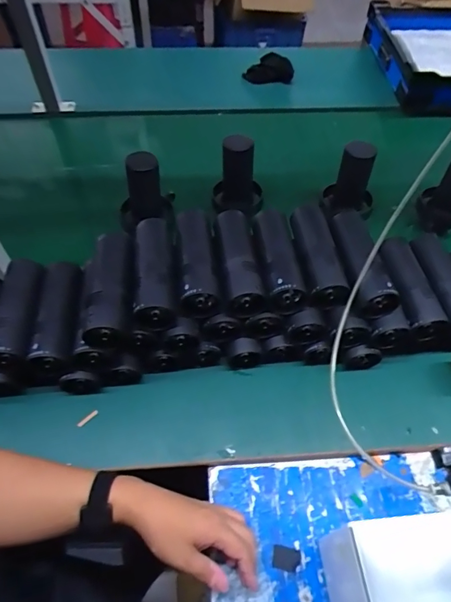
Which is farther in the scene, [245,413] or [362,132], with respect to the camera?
[362,132]

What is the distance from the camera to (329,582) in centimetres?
49.1

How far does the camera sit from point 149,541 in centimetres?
44.7

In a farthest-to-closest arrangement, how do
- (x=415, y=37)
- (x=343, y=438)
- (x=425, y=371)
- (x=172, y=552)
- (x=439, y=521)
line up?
(x=415, y=37), (x=425, y=371), (x=343, y=438), (x=172, y=552), (x=439, y=521)

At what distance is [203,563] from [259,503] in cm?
11.2

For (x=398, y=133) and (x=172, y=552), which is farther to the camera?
(x=398, y=133)

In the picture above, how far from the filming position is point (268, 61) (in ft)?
3.63

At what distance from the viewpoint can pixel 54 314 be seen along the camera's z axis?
1.870ft

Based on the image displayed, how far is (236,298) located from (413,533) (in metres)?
0.32

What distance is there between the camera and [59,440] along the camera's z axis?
0.56 meters

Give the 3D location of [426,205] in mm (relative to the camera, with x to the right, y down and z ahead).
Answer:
(397, -187, 815)

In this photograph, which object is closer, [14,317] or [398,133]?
[14,317]

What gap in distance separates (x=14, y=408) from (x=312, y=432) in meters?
0.42

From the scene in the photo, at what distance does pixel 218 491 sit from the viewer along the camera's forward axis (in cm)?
54.6

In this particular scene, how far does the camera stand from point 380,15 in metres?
1.25

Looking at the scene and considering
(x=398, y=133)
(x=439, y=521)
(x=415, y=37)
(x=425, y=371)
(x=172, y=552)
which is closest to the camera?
(x=439, y=521)

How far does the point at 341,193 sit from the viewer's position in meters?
0.80

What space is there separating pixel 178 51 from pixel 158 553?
130.6 cm

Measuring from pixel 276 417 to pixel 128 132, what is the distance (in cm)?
91.5

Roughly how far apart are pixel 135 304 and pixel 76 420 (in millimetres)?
199

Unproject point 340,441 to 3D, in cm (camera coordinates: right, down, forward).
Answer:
(15.5, 18.9, 56.0)

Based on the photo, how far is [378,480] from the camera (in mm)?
564

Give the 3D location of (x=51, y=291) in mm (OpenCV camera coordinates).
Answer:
(-247, -13, 588)
